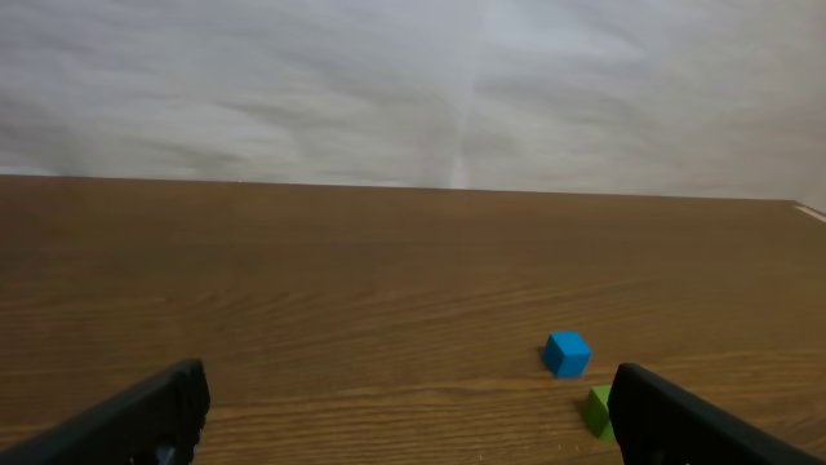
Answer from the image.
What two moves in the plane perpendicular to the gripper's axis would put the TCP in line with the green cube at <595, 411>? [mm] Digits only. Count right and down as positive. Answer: (133, 183)
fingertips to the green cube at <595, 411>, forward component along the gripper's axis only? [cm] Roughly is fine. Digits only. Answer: 16
